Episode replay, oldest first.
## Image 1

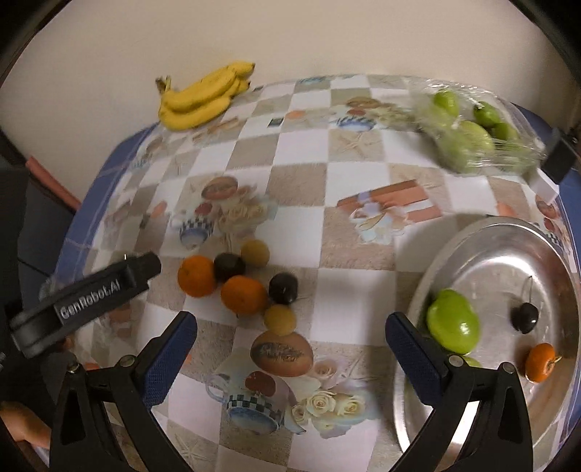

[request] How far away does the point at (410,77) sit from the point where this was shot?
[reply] 10.7 in
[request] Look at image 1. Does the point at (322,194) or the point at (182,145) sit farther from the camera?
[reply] The point at (182,145)
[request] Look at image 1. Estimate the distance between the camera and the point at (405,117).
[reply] 9.2 in
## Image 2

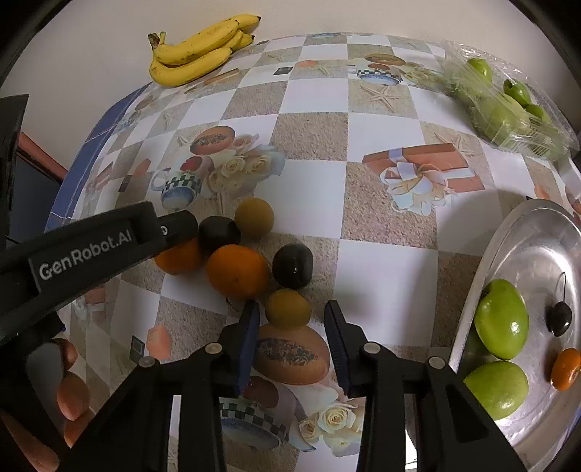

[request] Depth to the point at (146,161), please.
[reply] 8.5 in
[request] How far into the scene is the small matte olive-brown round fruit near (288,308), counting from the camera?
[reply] 4.5 in
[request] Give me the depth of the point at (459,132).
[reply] 5.5 in
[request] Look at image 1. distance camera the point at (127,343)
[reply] 8.1 in
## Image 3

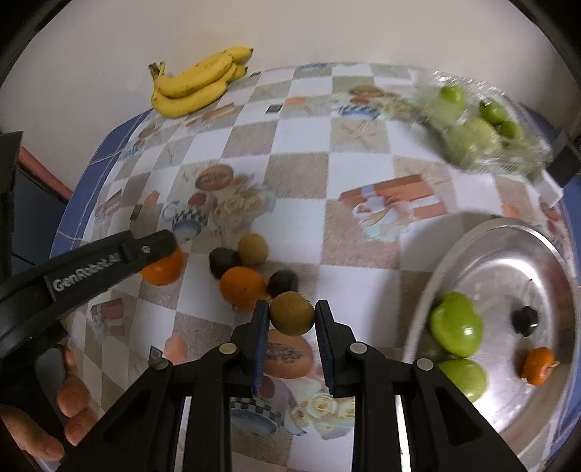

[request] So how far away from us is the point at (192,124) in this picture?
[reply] 12.0 in
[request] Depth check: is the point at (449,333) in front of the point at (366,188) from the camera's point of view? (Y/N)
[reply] Y
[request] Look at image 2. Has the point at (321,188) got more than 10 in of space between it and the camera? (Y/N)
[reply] N
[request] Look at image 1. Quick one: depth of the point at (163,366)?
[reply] 2.7 in
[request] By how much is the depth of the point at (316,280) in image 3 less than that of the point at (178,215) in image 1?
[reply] 3.4 in
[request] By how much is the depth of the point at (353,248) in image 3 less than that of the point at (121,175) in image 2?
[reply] 2.0 in
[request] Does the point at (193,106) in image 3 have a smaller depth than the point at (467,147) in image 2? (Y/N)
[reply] N
